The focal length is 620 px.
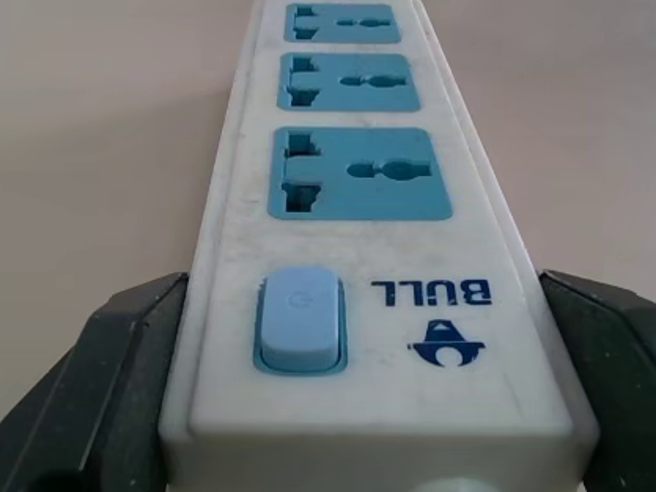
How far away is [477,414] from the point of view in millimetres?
78

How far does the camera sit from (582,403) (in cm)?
8.0

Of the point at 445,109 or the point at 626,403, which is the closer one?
the point at 626,403

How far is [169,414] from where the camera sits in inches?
3.03

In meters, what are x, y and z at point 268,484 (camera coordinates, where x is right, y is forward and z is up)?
(-0.008, 0.081, -0.032)

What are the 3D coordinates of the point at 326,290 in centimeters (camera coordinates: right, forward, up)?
(0.0, 8.9, -0.6)

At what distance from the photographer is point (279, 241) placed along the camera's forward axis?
0.103 m

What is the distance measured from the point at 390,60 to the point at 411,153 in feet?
0.147

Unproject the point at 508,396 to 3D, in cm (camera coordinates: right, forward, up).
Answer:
(2.3, 8.0, -1.9)

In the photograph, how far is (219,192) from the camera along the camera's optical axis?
11.6 cm

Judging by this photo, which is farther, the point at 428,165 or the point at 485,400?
the point at 428,165

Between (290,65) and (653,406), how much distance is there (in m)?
0.115

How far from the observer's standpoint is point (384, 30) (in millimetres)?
174

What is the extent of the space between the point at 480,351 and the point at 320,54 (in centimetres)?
10.1

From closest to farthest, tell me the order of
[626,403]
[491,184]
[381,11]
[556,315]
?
[626,403] < [556,315] < [491,184] < [381,11]

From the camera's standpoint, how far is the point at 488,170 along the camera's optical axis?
0.125 m

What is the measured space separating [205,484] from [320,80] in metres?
0.099

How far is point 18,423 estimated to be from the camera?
0.205ft

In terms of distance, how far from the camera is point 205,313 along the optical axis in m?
0.091

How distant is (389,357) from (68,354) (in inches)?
1.61

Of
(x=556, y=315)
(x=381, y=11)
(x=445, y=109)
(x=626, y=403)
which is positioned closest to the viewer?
(x=626, y=403)

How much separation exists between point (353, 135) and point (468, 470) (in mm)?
73

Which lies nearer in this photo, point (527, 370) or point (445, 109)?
point (527, 370)
